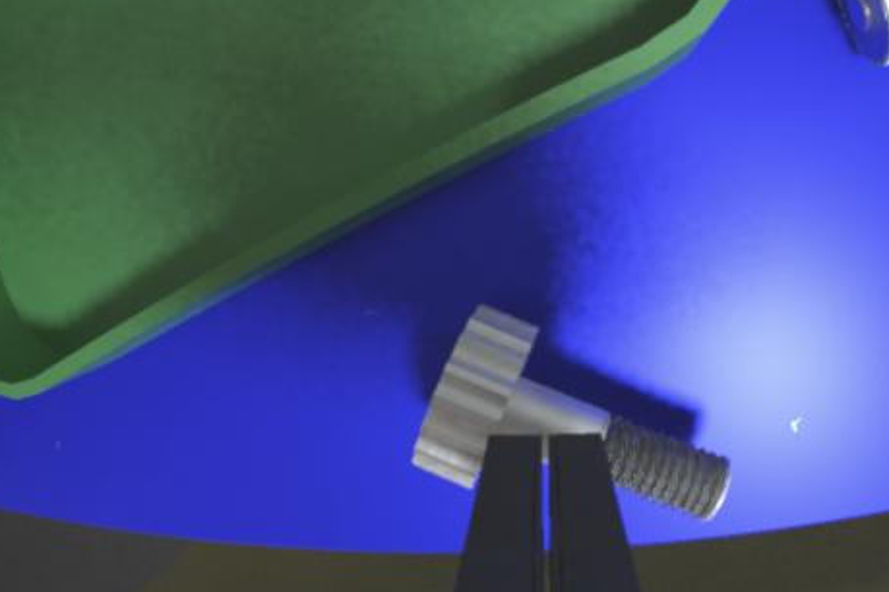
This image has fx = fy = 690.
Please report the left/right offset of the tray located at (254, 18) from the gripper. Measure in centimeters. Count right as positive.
-7.3

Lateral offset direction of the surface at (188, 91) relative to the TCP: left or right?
left

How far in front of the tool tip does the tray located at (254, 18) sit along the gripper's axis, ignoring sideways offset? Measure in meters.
0.062

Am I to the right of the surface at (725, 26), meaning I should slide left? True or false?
false

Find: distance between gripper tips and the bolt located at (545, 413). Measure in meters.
0.022

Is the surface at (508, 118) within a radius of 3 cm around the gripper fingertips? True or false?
false

